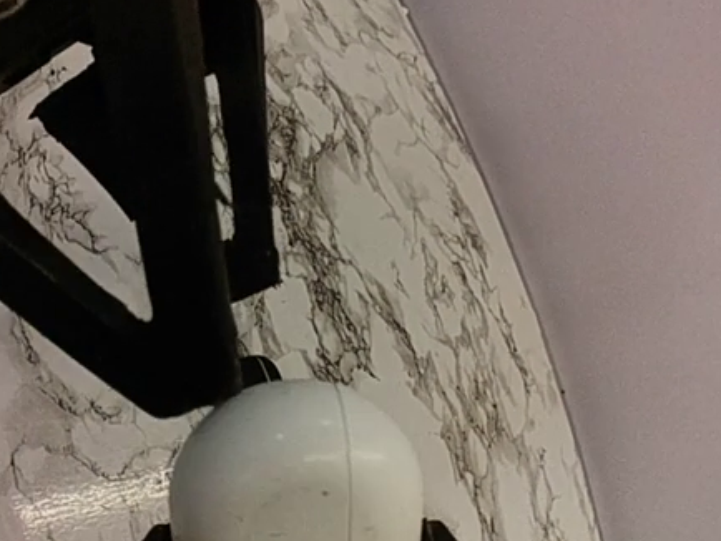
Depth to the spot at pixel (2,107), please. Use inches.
12.2 inches

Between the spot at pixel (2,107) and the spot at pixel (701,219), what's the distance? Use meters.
0.632 meters

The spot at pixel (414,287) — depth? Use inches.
20.2 inches

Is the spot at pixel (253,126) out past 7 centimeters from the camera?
yep

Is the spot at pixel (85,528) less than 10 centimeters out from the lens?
nope

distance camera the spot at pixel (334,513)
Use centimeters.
7.4 centimeters

